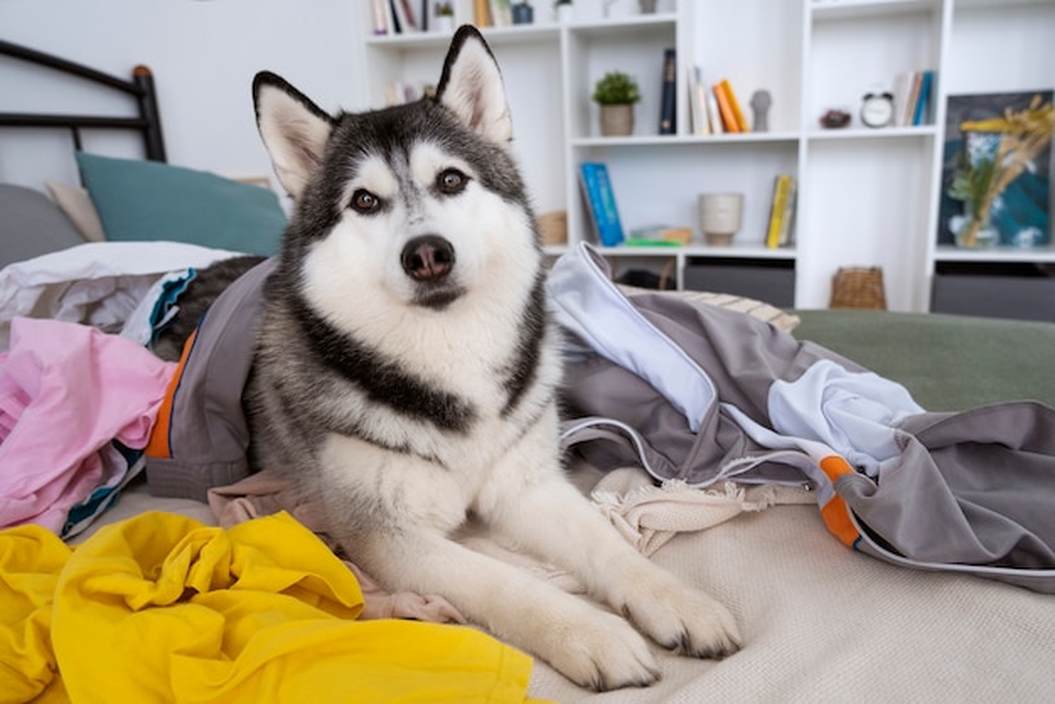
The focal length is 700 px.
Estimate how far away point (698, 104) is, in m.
3.385
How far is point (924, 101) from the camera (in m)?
3.195
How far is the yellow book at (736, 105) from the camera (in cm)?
339.6
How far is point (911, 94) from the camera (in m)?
3.188
